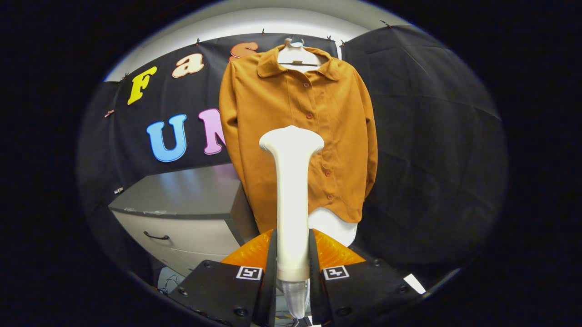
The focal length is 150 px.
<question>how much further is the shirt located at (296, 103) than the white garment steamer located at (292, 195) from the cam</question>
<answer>0.188 meters.</answer>
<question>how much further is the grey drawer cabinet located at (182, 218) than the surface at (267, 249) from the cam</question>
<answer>0.119 meters.</answer>
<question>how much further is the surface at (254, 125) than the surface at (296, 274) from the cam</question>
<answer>0.230 meters.</answer>
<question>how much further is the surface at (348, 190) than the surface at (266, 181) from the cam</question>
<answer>0.064 meters.</answer>
